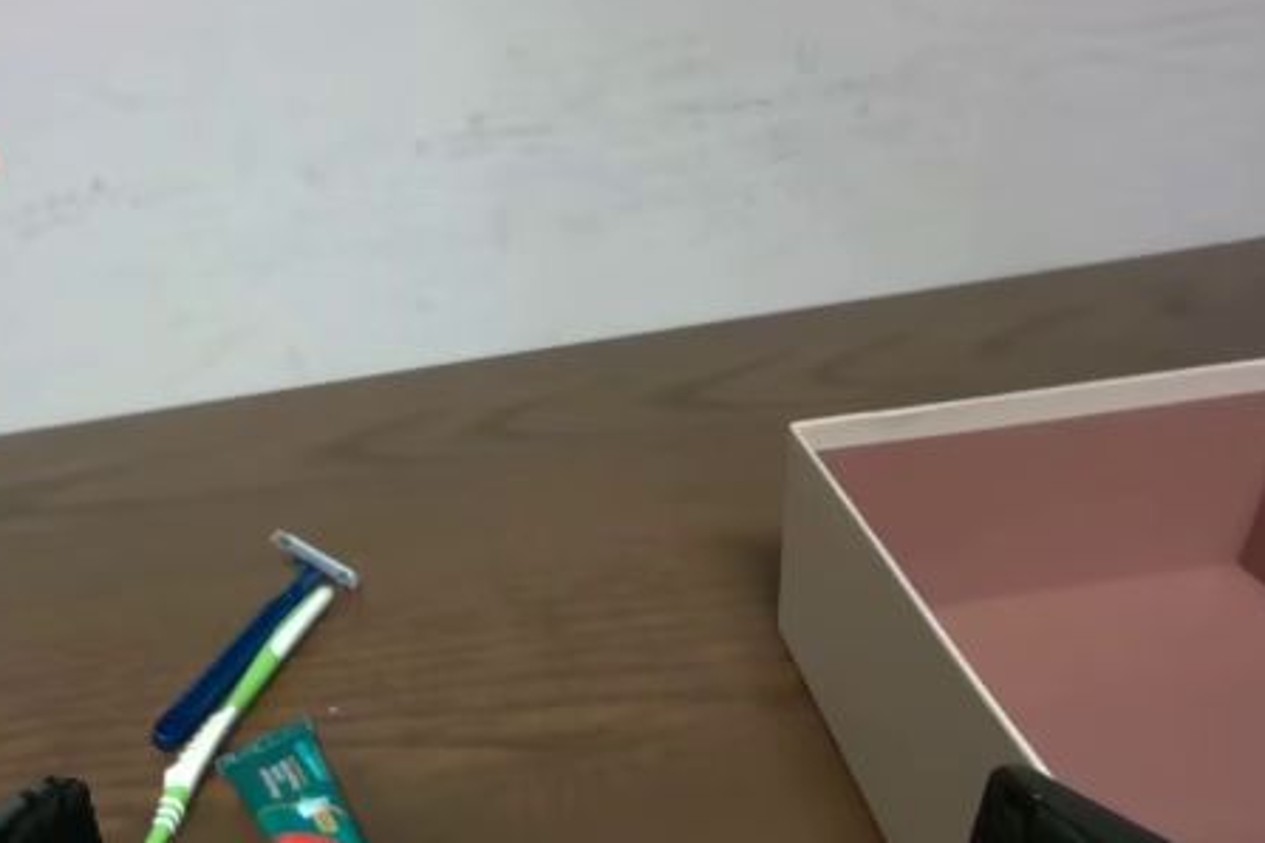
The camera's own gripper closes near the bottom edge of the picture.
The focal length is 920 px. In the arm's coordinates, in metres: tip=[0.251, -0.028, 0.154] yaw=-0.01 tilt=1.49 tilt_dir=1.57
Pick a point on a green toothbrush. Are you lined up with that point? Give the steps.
Green toothbrush: pixel (202, 748)
Going straight down, the gripper lands: below the picture
Offset right in the picture ≈ -0.126 m
Offset up in the picture ≈ 0.169 m
Picture right, in the arm's axes = (cos(yaw), sin(yaw)) = (cos(-0.01), sin(-0.01)) = (1.000, -0.010)
Picture up, in the arm's axes = (-sin(yaw), cos(yaw)) = (0.010, 1.000)
Move = offset right × picture right + offset up × picture up = -0.126 × (1.000, -0.010) + 0.169 × (0.010, 1.000) = (-0.124, 0.170) m
New position = tip + move = (0.251, -0.028) + (-0.124, 0.170) = (0.127, 0.142) m
Length of the move = √((-0.124)² + 0.170²) = 0.210 m
Lined up (within 0.02 m)? 0.210 ≥ 0.02, so no
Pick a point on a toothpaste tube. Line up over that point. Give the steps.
Toothpaste tube: pixel (275, 770)
Going straight down, the gripper lands: below the picture
Offset right in the picture ≈ -0.096 m
Offset up in the picture ≈ 0.155 m
Picture right, in the arm's axes = (cos(yaw), sin(yaw)) = (cos(-0.01), sin(-0.01)) = (1.000, -0.010)
Picture up, in the arm's axes = (-sin(yaw), cos(yaw)) = (0.010, 1.000)
Move = offset right × picture right + offset up × picture up = -0.096 × (1.000, -0.010) + 0.155 × (0.010, 1.000) = (-0.094, 0.156) m
New position = tip + move = (0.251, -0.028) + (-0.094, 0.156) = (0.157, 0.128) m
Length of the move = √((-0.094)² + 0.156²) = 0.182 m
Already lined up (within 0.02 m)? 0.182 ≥ 0.02, so no
